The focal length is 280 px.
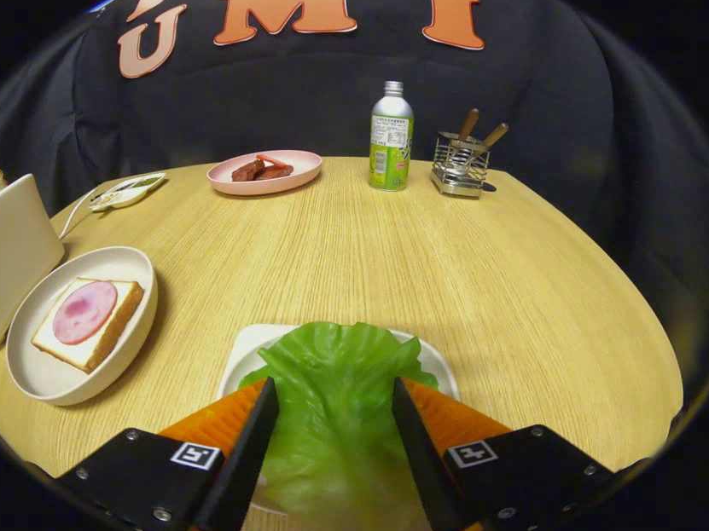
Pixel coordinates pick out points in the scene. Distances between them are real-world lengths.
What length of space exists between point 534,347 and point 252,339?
22.2 centimetres

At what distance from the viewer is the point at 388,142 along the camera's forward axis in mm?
369

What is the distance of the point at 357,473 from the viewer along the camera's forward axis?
0.315 ft

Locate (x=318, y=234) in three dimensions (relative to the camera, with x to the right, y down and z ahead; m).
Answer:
(-0.041, -0.041, 0.318)

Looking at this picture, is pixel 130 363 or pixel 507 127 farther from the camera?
pixel 507 127

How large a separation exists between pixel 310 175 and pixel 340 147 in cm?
29.2

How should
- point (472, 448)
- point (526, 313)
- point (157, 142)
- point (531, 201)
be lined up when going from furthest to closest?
point (157, 142) → point (531, 201) → point (526, 313) → point (472, 448)

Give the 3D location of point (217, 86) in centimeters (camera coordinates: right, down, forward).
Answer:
(-34.7, -54.8, 51.9)

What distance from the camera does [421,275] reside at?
0.259m

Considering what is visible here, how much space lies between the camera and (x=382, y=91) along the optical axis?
53.7cm

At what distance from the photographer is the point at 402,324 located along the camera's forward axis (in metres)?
0.209

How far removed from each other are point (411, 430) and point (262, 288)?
18.6 cm

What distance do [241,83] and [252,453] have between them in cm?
79.7

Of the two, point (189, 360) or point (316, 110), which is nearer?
point (189, 360)

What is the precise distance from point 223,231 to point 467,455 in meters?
0.349

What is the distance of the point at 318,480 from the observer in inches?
3.65

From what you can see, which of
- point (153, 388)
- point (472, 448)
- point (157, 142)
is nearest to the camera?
point (472, 448)

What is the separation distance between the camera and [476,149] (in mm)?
356

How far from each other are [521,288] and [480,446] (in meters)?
0.224

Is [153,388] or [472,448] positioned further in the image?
[153,388]

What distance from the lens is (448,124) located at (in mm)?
584

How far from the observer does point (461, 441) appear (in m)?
0.076

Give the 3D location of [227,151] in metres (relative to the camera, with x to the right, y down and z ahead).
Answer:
(-0.348, -0.372, 0.664)
